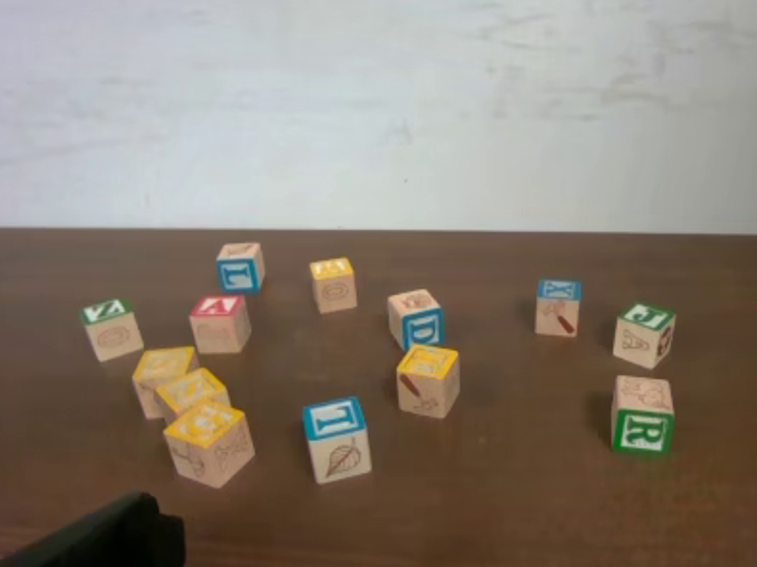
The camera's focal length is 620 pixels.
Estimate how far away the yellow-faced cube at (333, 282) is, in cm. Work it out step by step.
Actual size ≈ 3.9 cm
Opposite edges: (330, 259), (338, 308)
Size in the image = √((338 - 330)² + (308 - 259)²) = 50 px
Distance = focal length × actual size / size in the image = 620 × 3.9 / 50 = 48.4 cm
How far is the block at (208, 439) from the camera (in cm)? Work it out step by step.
Actual size ≈ 4.4 cm
Opposite edges: (197, 405), (223, 483)
Size in the image = √((223 - 197)² + (483 - 405)²) = 82 px
Distance = focal length × actual size / size in the image = 620 × 4.4 / 82 = 33.3 cm
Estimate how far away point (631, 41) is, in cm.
54.0
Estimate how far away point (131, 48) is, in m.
0.554
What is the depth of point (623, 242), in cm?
60.8
